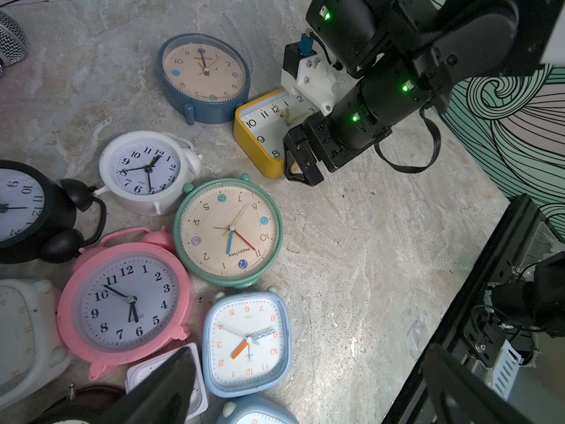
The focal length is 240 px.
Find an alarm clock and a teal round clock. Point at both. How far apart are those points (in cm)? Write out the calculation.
Alarm clock: pixel (126, 300), depth ≈ 23.4 cm
Teal round clock: pixel (228, 231), depth ≈ 28.9 cm
Gap across the image ≈ 10.1 cm
Depth gap = 28.9 − 23.4 = 5.5 cm
Straight-line distance = √(gap across the image² + depth gap²) = √(10.1² + 5.5²) = 11.5 cm
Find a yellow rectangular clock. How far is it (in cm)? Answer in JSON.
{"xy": [263, 119], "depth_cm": 34.5}
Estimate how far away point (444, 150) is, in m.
0.517
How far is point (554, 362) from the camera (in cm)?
41.6
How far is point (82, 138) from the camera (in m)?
0.296
